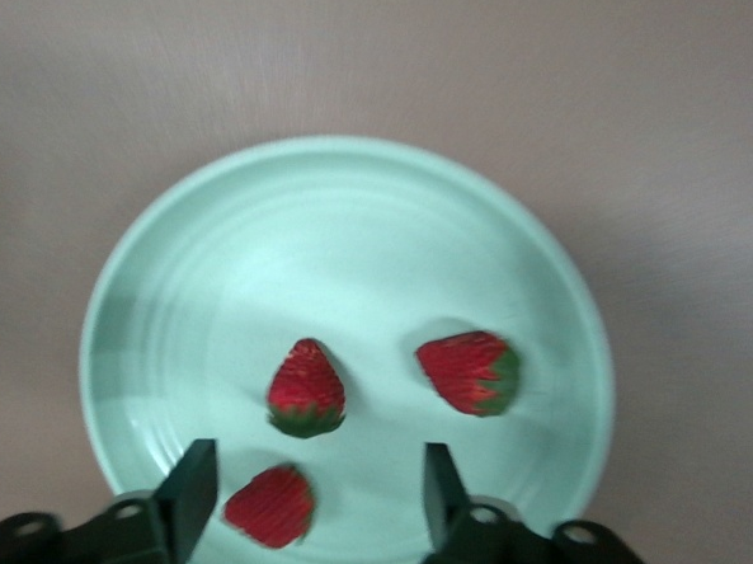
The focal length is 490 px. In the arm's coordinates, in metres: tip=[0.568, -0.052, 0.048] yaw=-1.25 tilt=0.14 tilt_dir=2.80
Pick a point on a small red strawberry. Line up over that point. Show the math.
Small red strawberry: at (471, 366)
Where the gripper would land: (331, 435)
Error right in the image ≈ 0.054 m
Error up in the image ≈ 0.030 m
Image right, in the arm's axes = (cos(yaw), sin(yaw)) = (cos(-1.25), sin(-1.25)) = (0.315, -0.949)
Image up, in the arm's axes = (-sin(yaw), cos(yaw)) = (0.949, 0.315)
Move = error right * image right + error up * image up = 0.054 * (0.315, -0.949) + 0.030 * (0.949, 0.315) = (0.045, -0.042) m
New position = tip + move = (0.568, -0.052) + (0.045, -0.042) = (0.613, -0.094) m
Distance to move = sqrt(0.045^2 + (-0.042)^2) = 0.062 m
Already lined up (within 0.02 m)? 0.062 >= 0.02, so no
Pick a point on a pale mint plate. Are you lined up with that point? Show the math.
Pale mint plate: at (376, 248)
Where the gripper would land: (331, 435)
Error right in the image ≈ 0.019 m
Error up in the image ≈ 0.073 m
Image right, in the arm's axes = (cos(yaw), sin(yaw)) = (cos(-1.25), sin(-1.25)) = (0.315, -0.949)
Image up, in the arm's axes = (-sin(yaw), cos(yaw)) = (0.949, 0.315)
Move = error right * image right + error up * image up = 0.019 * (0.315, -0.949) + 0.073 * (0.949, 0.315) = (0.075, 0.005) m
New position = tip + move = (0.568, -0.052) + (0.075, 0.005) = (0.643, -0.047) m
Distance to move = sqrt(0.075^2 + 0.005^2) = 0.075 m
Lined up (within 0.02 m)? 0.075 >= 0.02, so no
